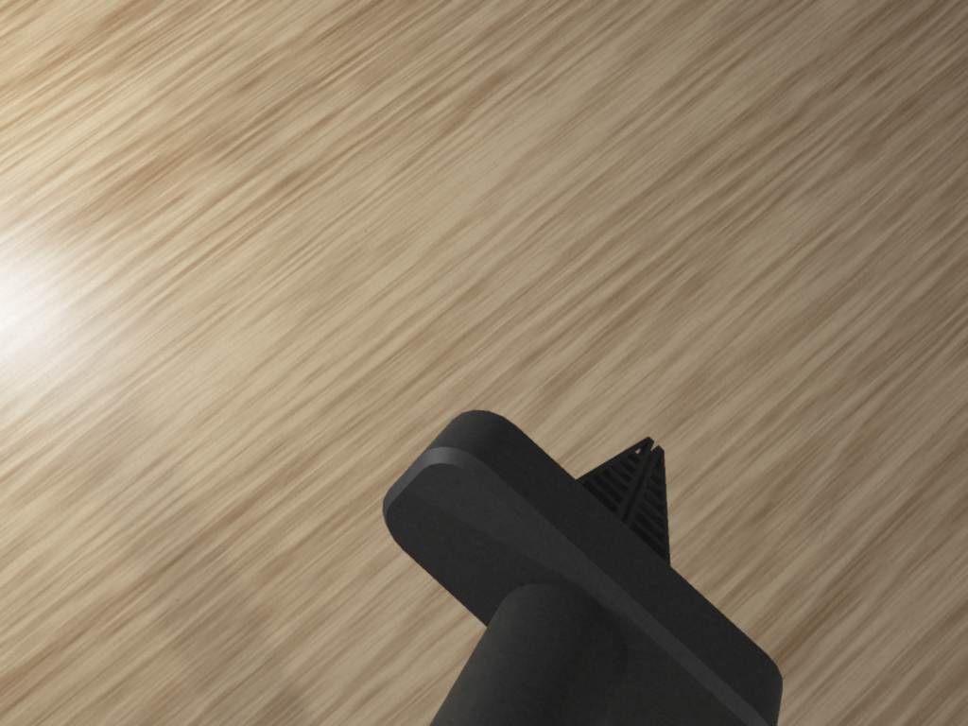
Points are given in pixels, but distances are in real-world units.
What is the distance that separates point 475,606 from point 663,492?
9.5 cm

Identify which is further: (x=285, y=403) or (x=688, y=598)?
(x=285, y=403)

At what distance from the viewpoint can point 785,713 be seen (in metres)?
0.480

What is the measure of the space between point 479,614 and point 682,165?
1.324 feet

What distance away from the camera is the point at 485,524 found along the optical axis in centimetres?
24.3

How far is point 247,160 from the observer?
0.571 meters

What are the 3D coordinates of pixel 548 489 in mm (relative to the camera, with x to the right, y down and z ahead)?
(20, 38, 245)

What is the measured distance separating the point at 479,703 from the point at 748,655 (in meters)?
0.094

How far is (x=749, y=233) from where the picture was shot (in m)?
0.556

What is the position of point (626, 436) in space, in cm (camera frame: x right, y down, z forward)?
(9.2, 4.7, 52.1)

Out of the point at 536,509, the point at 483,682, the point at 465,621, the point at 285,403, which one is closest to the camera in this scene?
the point at 483,682

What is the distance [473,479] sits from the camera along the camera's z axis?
237mm

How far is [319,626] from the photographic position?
49.3 cm

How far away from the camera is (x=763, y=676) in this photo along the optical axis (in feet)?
0.807

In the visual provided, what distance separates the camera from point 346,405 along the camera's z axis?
0.527 meters

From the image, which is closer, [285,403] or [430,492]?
[430,492]

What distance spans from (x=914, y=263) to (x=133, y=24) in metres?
0.585

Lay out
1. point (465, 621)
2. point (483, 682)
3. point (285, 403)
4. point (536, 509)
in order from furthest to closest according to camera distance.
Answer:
point (285, 403) → point (465, 621) → point (536, 509) → point (483, 682)

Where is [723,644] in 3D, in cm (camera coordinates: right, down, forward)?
(7.3, 8.5, 24.5)

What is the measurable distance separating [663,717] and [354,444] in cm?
31.2

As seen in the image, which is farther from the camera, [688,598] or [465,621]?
[465,621]

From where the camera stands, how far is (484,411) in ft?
0.844

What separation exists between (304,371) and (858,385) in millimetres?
364
